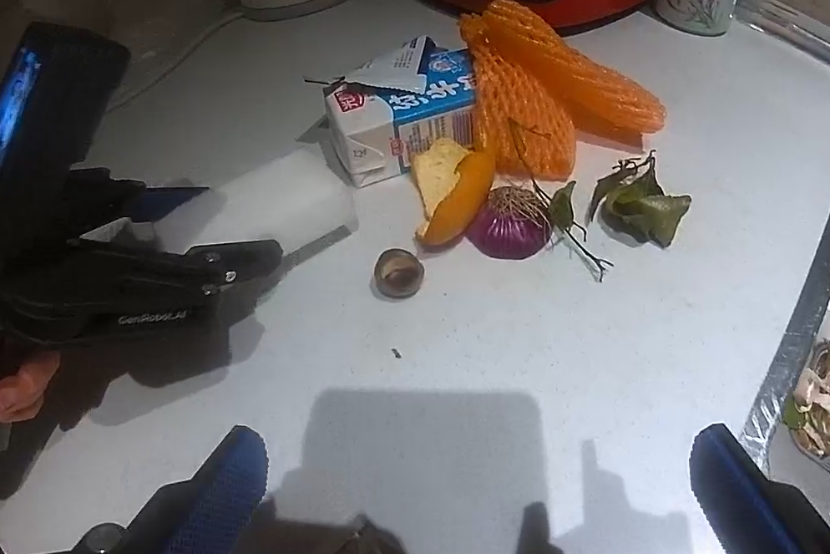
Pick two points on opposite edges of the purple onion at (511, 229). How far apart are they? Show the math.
True span ≈ 4.1 cm
Endpoints: (495, 258), (535, 190)
Apparent span = √((535 - 495)² + (258 - 190)²) = 79 px
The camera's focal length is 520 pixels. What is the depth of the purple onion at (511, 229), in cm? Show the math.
Depth = focal length · true span / apparent span = 520 · 4.1 / 79 = 27.0 cm
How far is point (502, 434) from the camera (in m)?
0.211
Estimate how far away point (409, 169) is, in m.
0.310
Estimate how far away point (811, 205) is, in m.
0.293
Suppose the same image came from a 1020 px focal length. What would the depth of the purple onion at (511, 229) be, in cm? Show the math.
Depth = focal length · true span / apparent span = 1020 · 4.1 / 79 = 52.9 cm
